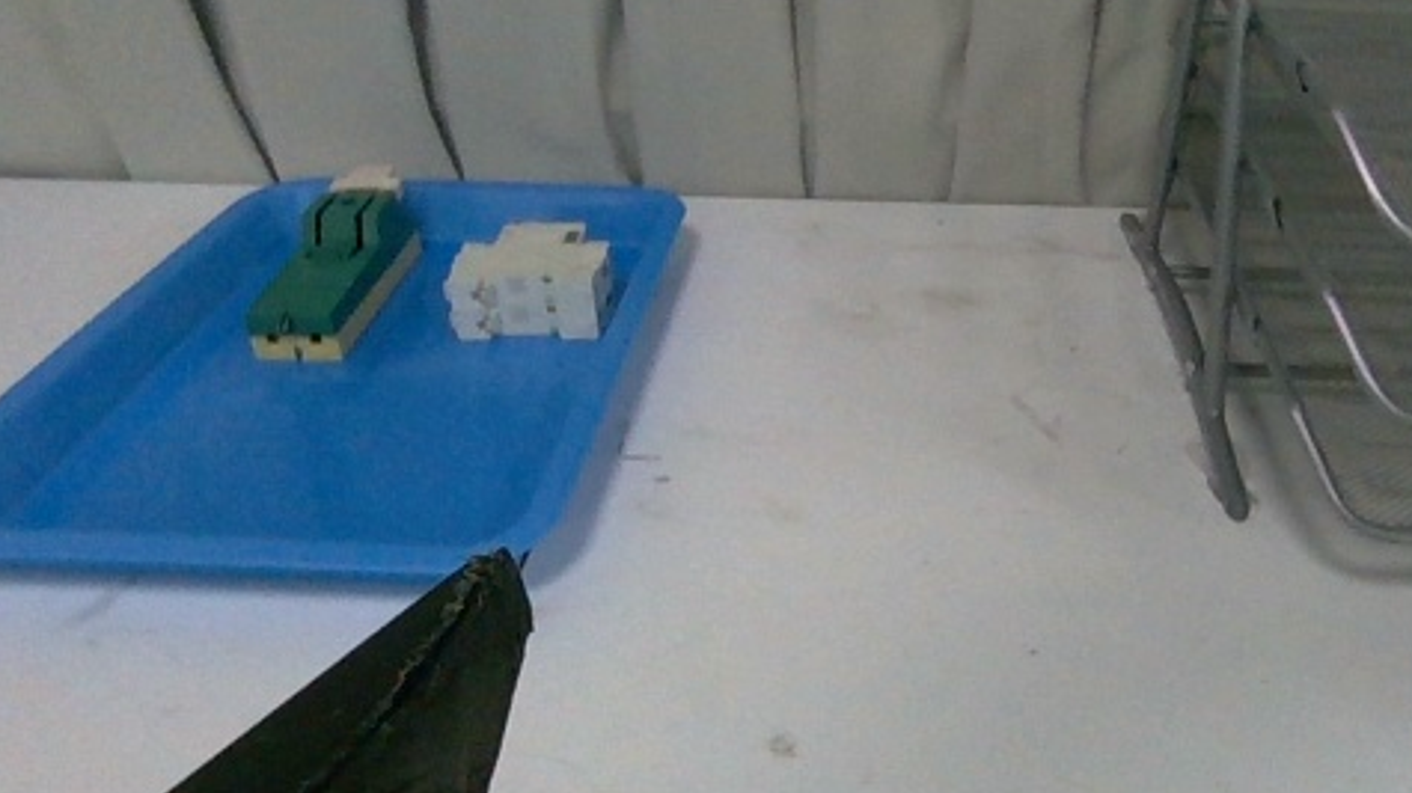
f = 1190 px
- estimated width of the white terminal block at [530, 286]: 8 centimeters
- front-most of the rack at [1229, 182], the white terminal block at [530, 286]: The rack
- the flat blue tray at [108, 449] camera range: 53 centimeters
